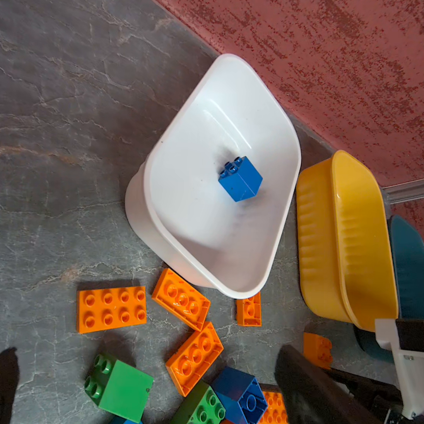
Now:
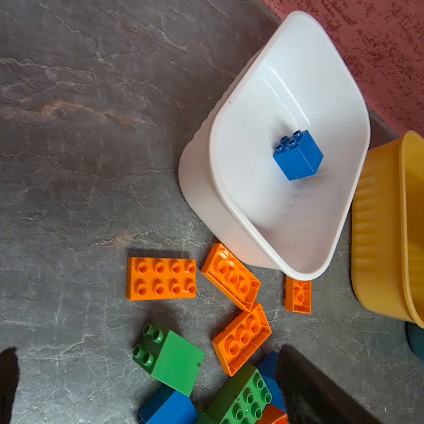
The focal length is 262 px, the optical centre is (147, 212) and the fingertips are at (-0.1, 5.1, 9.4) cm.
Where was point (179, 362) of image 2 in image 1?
[127, 390]
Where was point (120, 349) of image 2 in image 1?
[72, 383]
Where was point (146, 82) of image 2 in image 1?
[91, 121]
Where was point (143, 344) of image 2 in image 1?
[94, 375]
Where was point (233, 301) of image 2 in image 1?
[184, 322]
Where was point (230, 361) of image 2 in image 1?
[184, 381]
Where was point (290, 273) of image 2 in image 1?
[228, 293]
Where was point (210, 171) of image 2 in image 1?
[145, 205]
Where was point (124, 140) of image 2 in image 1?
[70, 178]
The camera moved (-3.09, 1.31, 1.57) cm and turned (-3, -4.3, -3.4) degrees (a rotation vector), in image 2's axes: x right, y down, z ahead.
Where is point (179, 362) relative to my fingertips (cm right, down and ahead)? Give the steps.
Match in image 1: (127, 390)
Lens distortion: small
With the camera's turn undone = (127, 390) rotated by (3, 4.3, 3.4) degrees = (137, 369)
Disparity in x = 137 - 179 = -42 px
Pixels from centre = 137 - 147 = -10 px
Depth = (focal length * move right - pixels from centre * move ahead) / disparity = (262 * (-3.09) - (-10) * 1.57) / (-42) = (-809.58 - (-15.7)) / (-42) = -793.88 / (-42) = 18.9 cm
Right of the camera ~ 2.3 cm
Down from the camera ~ 10.1 cm
From the fingertips = (right, down, depth) - fingertips = (2.3, 10.1, 18.9) - (-0.1, 5.1, 9.4) = (2.4, 5.0, 9.5) cm
Would closing now pinch that exact spot? no
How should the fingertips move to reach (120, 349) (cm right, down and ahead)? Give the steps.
Match in image 1: (72, 383)
Lens distortion: small
With the camera's turn undone = (72, 383) rotated by (3, 4.3, 3.4) degrees = (86, 357)
Disparity in x = 86 - 120 = -34 px
Pixels from centre = 86 - 147 = -61 px
Depth = (focal length * move right - pixels from centre * move ahead) / disparity = (262 * (-3.09) - (-61) * 1.57) / (-34) = (-809.58 - (-95.77)) / (-34) = -713.81 / (-34) = 21.0 cm
Right of the camera ~ -2.2 cm
Down from the camera ~ 10.3 cm
From the fingertips = (right, down, depth) - fingertips = (-2.2, 10.3, 21.0) - (-0.1, 5.1, 9.4) = (-2.1, 5.2, 11.6) cm
Would closing now pinch that exact spot? no
